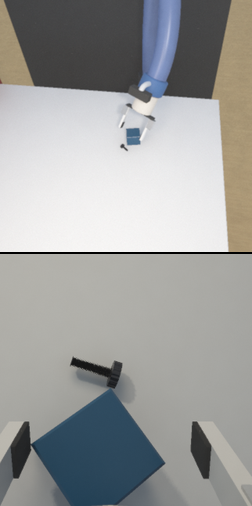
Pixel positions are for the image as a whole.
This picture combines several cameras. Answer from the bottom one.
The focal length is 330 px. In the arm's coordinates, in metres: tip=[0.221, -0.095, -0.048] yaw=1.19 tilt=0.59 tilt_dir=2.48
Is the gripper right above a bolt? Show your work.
Bolt: pixel (101, 371)
Where the gripper would land: (97, 441)
Offset right in the picture ≈ 0.000 m
Offset up in the picture ≈ 0.035 m
Picture right, in the arm's axes = (cos(yaw), sin(yaw)) = (cos(1.19), sin(1.19)) = (0.372, 0.928)
Picture up, in the arm's axes = (-sin(yaw), cos(yaw)) = (-0.928, 0.372)
Move = offset right × picture right + offset up × picture up = 0.000 × (0.372, 0.928) + 0.035 × (-0.928, 0.372) = (-0.032, 0.013) m
Goal = tip + move = (0.221, -0.095) + (-0.032, 0.013) = (0.189, -0.082) m
Distance to move = √((-0.032)² + 0.013²) = 0.035 m
Lined up (within 0.02 m)? 0.035 ≥ 0.02, so no
